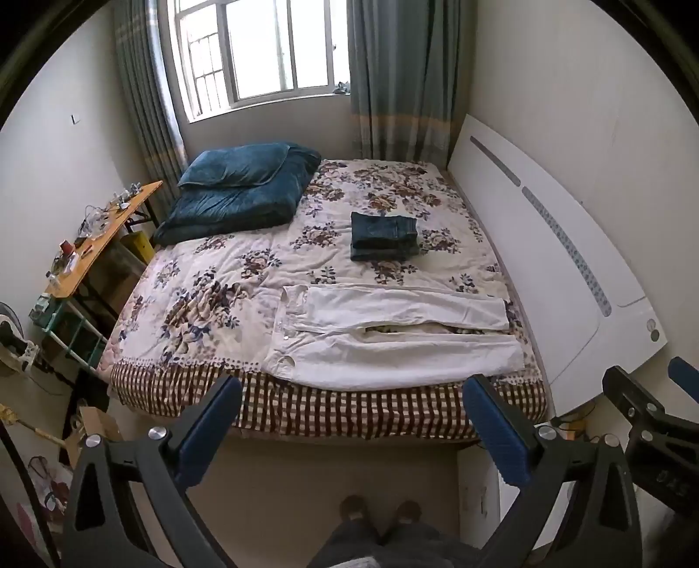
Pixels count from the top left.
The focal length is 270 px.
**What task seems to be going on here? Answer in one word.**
Folding

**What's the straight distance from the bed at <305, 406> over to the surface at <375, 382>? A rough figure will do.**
That's roughly 8 in.

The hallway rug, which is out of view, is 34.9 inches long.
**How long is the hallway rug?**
The hallway rug is 34.9 inches long.

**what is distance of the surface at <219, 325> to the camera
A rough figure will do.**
The surface at <219, 325> sits about 35 in away.

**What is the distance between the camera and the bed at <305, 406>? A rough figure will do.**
Looks like 28 in.

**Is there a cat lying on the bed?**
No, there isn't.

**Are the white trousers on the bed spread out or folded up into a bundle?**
The white trousers are spread out flat.

